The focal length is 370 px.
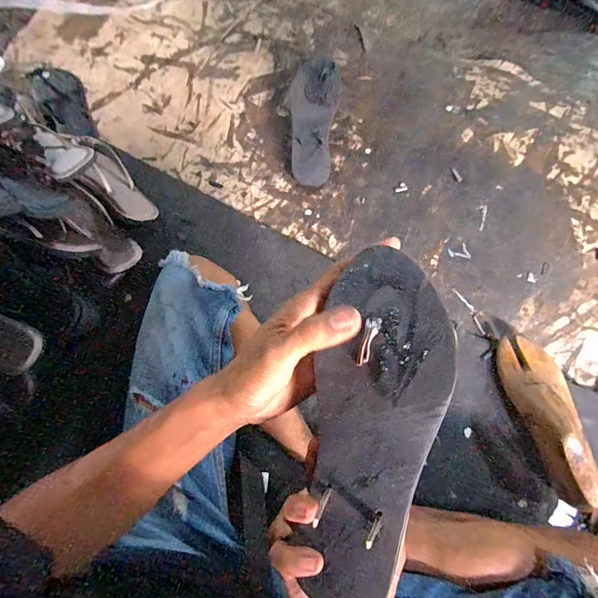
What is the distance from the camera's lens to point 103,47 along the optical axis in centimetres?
78.8

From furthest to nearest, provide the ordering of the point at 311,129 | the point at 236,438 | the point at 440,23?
the point at 440,23, the point at 311,129, the point at 236,438

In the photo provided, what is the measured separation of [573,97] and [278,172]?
1.894 ft

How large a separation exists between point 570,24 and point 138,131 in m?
0.89

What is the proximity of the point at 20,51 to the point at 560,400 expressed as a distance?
115.8 centimetres

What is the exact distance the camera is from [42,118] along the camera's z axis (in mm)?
710

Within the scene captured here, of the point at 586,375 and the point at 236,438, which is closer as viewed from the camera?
the point at 236,438

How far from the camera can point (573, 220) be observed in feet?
2.02

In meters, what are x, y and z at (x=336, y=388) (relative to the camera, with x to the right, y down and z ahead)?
(0.026, 0.061, 0.250)

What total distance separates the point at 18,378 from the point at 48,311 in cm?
9.9

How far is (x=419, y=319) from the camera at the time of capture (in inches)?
9.32

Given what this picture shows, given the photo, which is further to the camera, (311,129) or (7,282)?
(311,129)

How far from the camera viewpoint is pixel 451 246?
2.023 feet

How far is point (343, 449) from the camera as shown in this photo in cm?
24.9

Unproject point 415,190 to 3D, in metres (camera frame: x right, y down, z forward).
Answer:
(0.211, -0.194, 0.655)

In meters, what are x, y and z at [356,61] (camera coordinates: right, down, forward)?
(0.118, -0.483, 0.755)

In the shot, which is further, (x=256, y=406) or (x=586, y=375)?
(x=586, y=375)

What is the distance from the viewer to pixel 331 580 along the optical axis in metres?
0.24

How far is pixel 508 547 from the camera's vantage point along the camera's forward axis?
375 millimetres

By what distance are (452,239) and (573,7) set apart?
22.73 inches

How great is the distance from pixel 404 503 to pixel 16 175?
0.65 metres

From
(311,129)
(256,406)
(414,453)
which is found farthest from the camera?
(311,129)

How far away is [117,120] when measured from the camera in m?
0.74
